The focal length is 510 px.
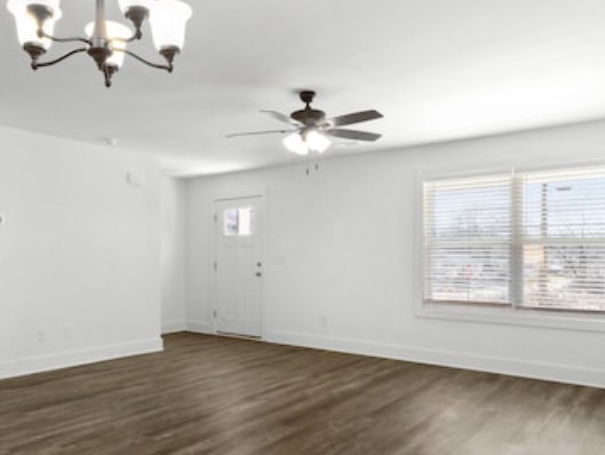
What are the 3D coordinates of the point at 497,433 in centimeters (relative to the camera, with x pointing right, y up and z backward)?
(135, -147, -383)

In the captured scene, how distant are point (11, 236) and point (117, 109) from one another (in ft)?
6.10

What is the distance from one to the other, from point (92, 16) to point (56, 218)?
331 cm

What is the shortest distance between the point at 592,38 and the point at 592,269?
2774 millimetres

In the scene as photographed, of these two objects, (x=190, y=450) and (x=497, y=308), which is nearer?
(x=190, y=450)

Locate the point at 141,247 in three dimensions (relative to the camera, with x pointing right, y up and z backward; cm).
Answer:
(-210, -25, -642)

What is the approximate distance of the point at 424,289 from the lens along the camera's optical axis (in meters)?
6.36

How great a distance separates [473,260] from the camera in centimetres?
612

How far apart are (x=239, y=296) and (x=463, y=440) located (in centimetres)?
472

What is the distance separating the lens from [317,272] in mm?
7159

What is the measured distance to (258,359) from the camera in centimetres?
620

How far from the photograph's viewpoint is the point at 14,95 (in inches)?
159

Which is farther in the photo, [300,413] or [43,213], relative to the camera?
[43,213]

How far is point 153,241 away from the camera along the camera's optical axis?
21.5 ft

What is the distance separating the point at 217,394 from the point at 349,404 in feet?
3.82

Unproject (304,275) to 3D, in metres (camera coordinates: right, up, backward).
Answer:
(-0.01, -0.69, -7.28)

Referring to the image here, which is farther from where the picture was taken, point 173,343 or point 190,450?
point 173,343

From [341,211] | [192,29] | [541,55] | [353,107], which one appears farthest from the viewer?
[341,211]

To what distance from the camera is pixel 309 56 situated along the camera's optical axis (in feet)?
11.5

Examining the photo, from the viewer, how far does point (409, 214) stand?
649 cm

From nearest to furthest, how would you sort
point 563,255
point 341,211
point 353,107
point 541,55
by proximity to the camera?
1. point 541,55
2. point 353,107
3. point 563,255
4. point 341,211

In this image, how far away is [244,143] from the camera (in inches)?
237

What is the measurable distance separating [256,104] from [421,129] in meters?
1.98
